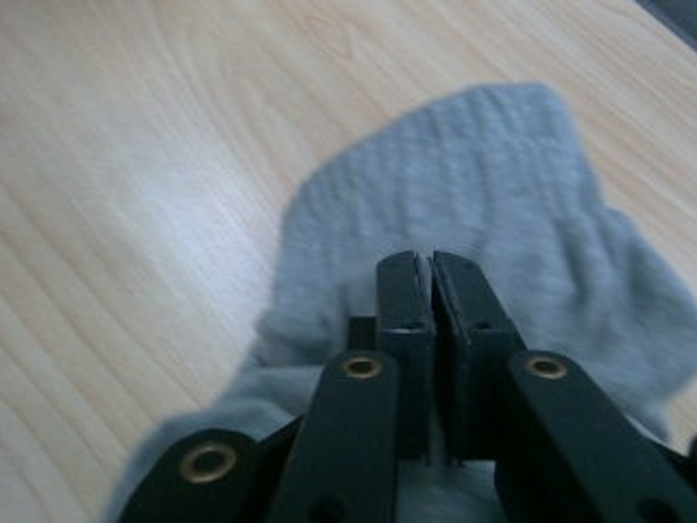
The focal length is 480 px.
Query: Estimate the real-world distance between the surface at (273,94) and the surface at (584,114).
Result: 16.0 cm
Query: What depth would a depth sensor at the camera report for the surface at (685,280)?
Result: 21.0 cm
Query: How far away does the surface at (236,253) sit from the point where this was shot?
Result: 18.5 cm
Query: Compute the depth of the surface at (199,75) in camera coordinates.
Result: 21.4 cm
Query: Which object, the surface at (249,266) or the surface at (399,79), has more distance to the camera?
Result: the surface at (399,79)
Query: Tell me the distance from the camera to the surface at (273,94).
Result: 21.6 cm
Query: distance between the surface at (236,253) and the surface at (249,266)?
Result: 0.7 cm
